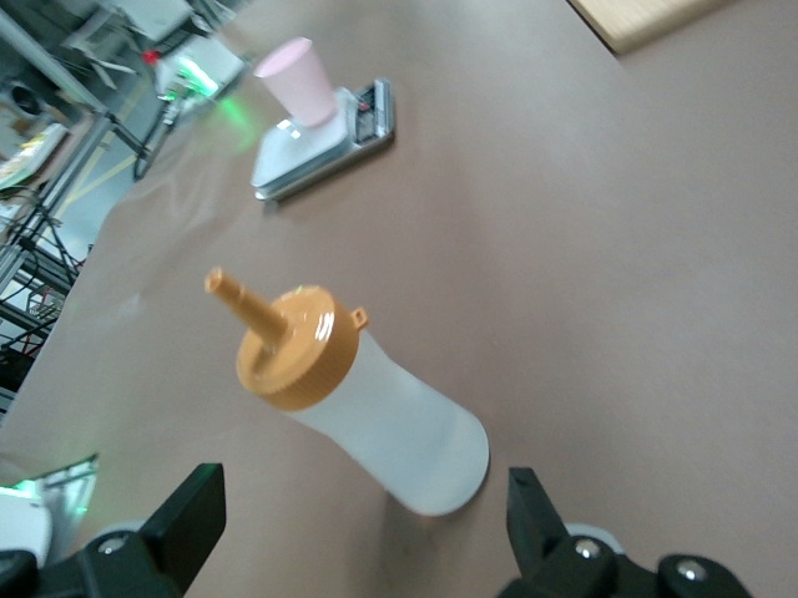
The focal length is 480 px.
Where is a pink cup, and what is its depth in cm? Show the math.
Position in the image: (292, 74)
Edges: (276, 49), (332, 114)
Span in the image = √((332 - 276)² + (114 - 49)²) = 86 px
Actual span ≈ 10.9 cm
Distance = focal length × actual span / span in the image = 480 × 10.9 / 86 = 60.8 cm
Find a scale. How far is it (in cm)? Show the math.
Position in the image: (297, 156)
Edges: (253, 173), (393, 102)
Span in the image = √((393 - 253)² + (173 - 102)²) = 157 px
Actual span ≈ 20.3 cm
Distance = focal length × actual span / span in the image = 480 × 20.3 / 157 = 62.1 cm
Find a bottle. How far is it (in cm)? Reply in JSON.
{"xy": [308, 358], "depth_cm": 18.7}
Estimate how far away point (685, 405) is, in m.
0.26
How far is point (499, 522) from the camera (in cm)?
26.8
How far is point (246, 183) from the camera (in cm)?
72.5
